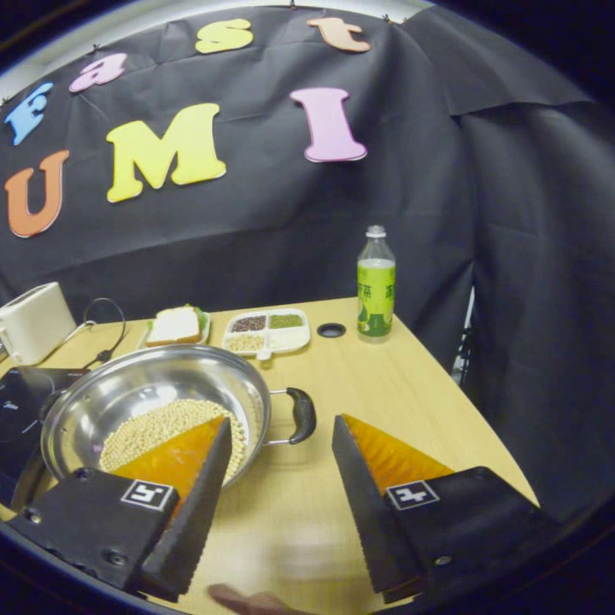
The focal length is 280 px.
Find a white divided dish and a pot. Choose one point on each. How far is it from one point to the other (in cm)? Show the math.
White divided dish: pixel (260, 342), depth ≈ 48.7 cm
Pot: pixel (161, 374), depth ≈ 35.3 cm
Gap across the image ≈ 13.7 cm
Depth gap = 48.7 − 35.3 = 13.4 cm
Total distance = √(gap across the image² + depth gap²) = √(13.7² + 13.4²) = 19.2 cm
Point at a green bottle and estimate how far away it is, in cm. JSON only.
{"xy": [377, 259], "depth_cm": 39.1}
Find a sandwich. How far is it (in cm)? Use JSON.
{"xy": [177, 327], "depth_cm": 53.0}
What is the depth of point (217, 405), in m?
0.323
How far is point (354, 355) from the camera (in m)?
0.425
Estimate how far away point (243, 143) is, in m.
0.612
